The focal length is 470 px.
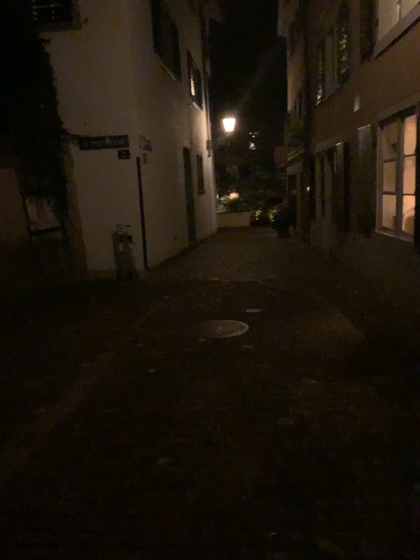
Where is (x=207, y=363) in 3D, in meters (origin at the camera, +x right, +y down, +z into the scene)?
(-0.01, 0.81, 4.21)

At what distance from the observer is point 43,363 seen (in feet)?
14.4

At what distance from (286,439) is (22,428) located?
5.95 feet

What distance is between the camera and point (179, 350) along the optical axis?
4.60 metres

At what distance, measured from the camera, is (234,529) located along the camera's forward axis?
212cm

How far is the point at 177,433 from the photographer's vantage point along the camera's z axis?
3.03m

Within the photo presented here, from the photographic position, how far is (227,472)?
8.40 feet

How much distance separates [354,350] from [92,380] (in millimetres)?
2344

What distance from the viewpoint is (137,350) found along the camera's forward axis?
15.3 feet

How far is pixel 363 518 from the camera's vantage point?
2119 millimetres

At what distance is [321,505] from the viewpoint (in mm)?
2232

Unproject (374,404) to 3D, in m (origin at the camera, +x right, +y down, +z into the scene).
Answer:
(1.12, 0.89, 3.17)

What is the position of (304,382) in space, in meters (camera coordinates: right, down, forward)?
(0.74, 0.85, 3.62)

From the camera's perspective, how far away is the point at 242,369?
4000 mm
